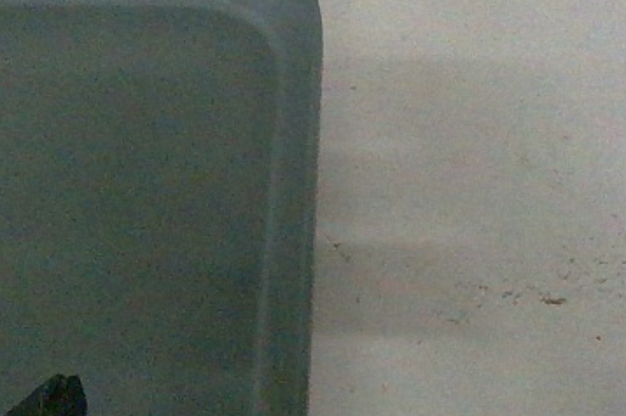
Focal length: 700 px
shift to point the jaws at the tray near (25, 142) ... 73 mm left, 9 mm up
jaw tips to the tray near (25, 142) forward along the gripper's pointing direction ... 71 mm
